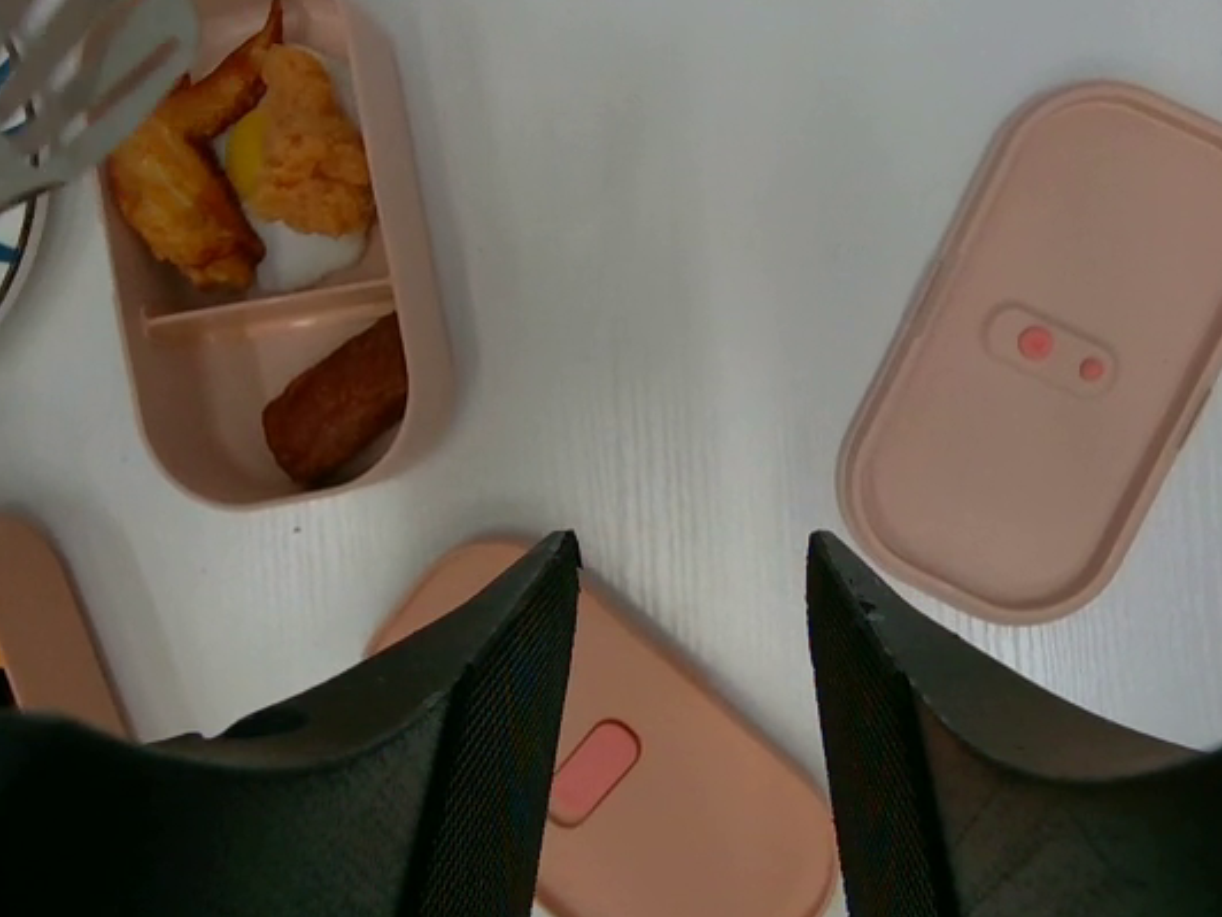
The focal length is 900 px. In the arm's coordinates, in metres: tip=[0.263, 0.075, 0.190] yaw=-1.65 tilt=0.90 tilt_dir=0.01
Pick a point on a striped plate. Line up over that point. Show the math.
Striped plate: at (5, 240)
Where the gripper would land: (748, 485)
Error right in the picture: about -0.289 m
Error up in the picture: about 0.093 m
Picture right, in the arm's axes = (cos(yaw), sin(yaw)) = (cos(-1.65), sin(-1.65)) = (-0.079, -0.997)
Picture up, in the arm's axes = (-sin(yaw), cos(yaw)) = (0.997, -0.079)
Move = error right * picture right + error up * picture up = -0.289 * (-0.079, -0.997) + 0.093 * (0.997, -0.079) = (0.116, 0.281) m
Target = tip + move = (0.263, 0.075) + (0.116, 0.281) = (0.379, 0.356) m
Distance to move = sqrt(0.116^2 + 0.281^2) = 0.304 m
Lined up to begin with (within 0.02 m)? 0.304 >= 0.02, so no
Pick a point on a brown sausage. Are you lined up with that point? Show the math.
Brown sausage: at (347, 398)
Where the gripper would land: (748, 485)
Error right in the picture: about -0.140 m
Error up in the picture: about 0.030 m
Picture right, in the arm's axes = (cos(yaw), sin(yaw)) = (cos(-1.65), sin(-1.65)) = (-0.079, -0.997)
Picture up, in the arm's axes = (-sin(yaw), cos(yaw)) = (0.997, -0.079)
Move = error right * picture right + error up * picture up = -0.140 * (-0.079, -0.997) + 0.030 * (0.997, -0.079) = (0.041, 0.137) m
Target = tip + move = (0.263, 0.075) + (0.041, 0.137) = (0.304, 0.212) m
Distance to move = sqrt(0.041^2 + 0.137^2) = 0.143 m
Lined up (within 0.02 m)? 0.143 >= 0.02, so no
